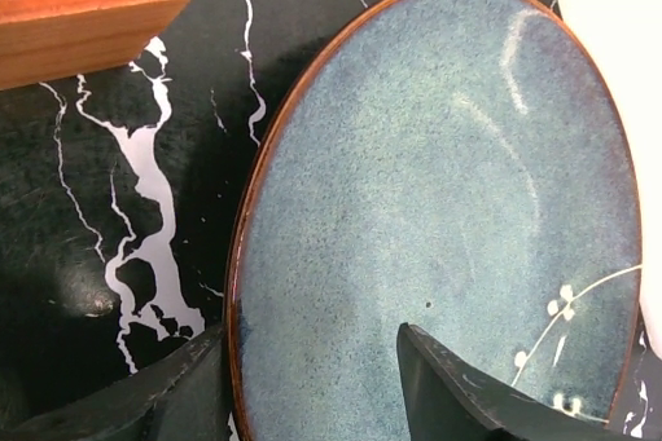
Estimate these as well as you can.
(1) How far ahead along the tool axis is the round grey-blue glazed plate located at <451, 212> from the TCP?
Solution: 0.058 meters
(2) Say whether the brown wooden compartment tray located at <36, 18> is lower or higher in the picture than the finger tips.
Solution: Higher
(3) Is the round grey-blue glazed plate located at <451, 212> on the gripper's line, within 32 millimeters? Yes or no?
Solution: No
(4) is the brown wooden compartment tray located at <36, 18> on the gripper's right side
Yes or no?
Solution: No
